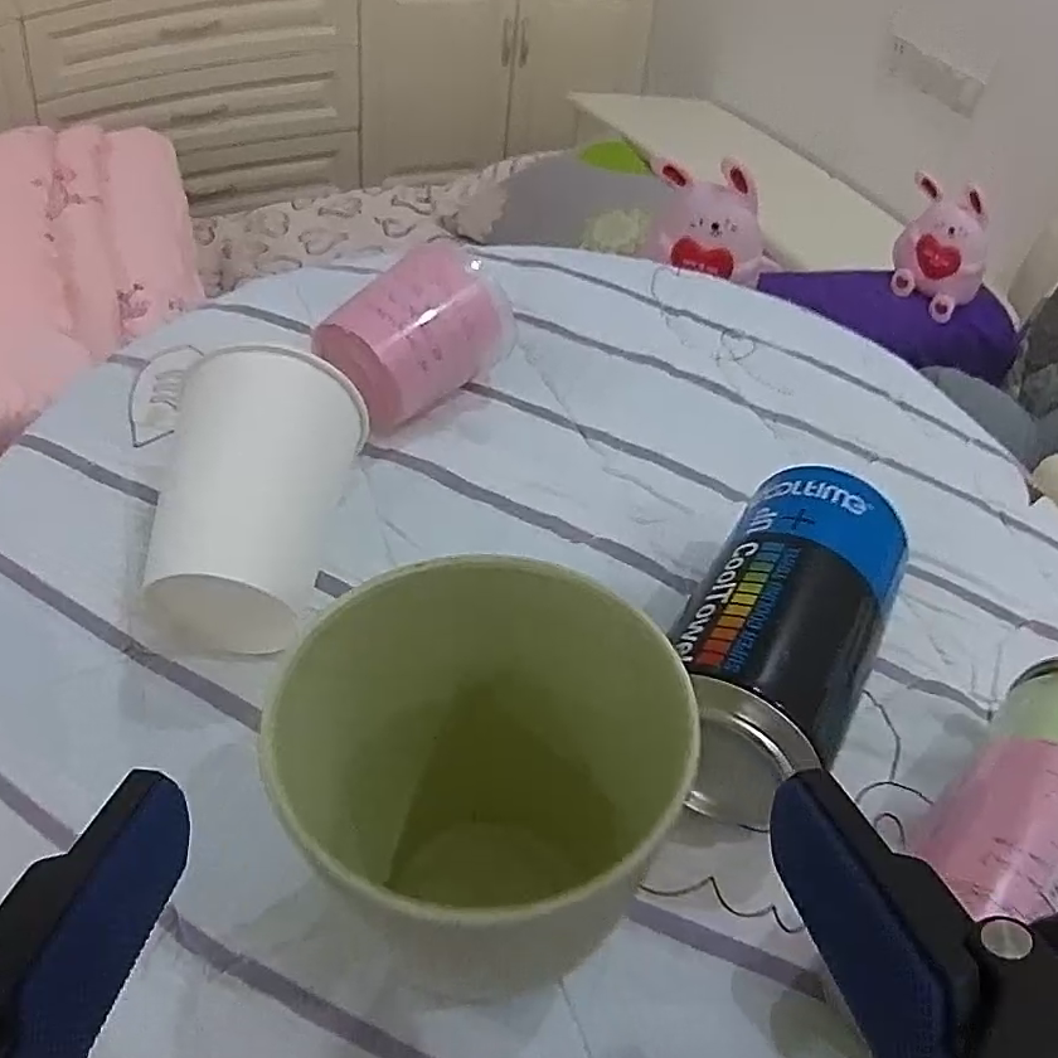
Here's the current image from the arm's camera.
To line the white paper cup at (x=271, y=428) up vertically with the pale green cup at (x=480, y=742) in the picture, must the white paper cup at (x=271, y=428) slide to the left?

no

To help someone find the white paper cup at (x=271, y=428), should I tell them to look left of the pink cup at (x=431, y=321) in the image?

yes

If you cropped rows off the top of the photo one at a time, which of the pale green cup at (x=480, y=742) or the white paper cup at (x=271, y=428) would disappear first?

the white paper cup

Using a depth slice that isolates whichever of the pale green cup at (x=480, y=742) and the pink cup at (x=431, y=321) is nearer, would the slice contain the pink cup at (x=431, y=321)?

no

